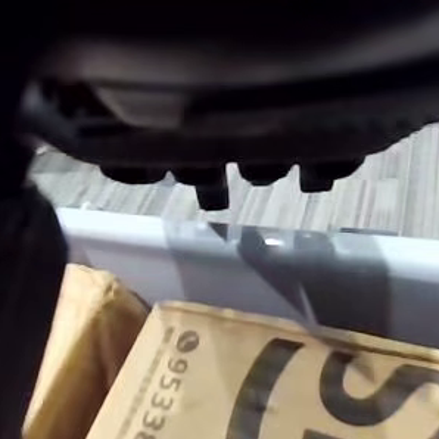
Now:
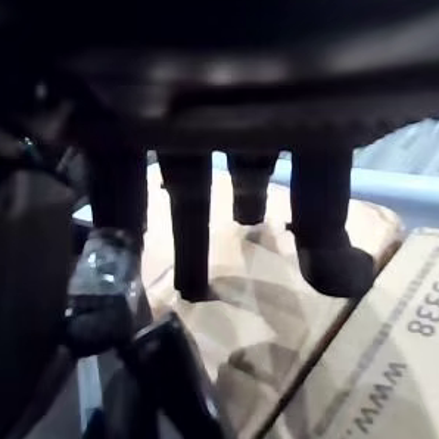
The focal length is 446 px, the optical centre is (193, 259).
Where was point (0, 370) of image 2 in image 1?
on the gripper
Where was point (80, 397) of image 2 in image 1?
out of view
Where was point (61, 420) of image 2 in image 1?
out of view
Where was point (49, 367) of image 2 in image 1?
on the gripper
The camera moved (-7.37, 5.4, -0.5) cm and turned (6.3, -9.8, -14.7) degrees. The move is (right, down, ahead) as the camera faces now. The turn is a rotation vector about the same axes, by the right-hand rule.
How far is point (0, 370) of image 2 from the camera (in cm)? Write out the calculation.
Same point in image 1: it moves with the camera, so can't triangulate
Estimated depth ≈ 6.1 cm
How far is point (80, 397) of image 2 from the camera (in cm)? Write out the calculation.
Same point in image 1: out of view, so can't triangulate
Estimated depth ≈ 11.4 cm
